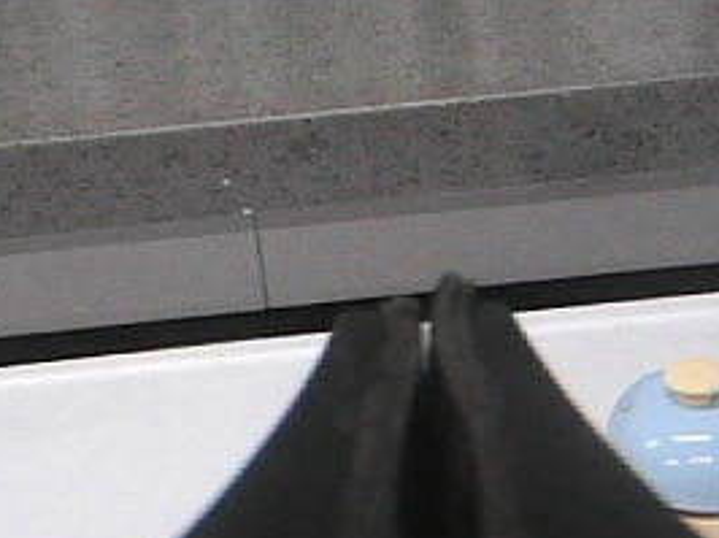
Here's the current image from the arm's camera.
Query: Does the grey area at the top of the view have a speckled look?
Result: Yes, the grey surface up there is covered in small dark speckles.
Query: Which is closer to where the photo was taken from, the point at (412, 352) or the point at (125, 436)?
Result: The point at (412, 352)
Query: 240 mm: is the spot at (709, 450) farther than that from the camera? Reply YES or NO.
Result: YES
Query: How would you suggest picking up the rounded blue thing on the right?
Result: Grip it gently by the pale knob on top and lift it straight up, since its rounded, shiny sides could be slippery.
Query: the depth at the point at (647, 36)?
Result: 552 mm
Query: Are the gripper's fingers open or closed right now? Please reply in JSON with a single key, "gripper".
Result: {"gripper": "closed"}
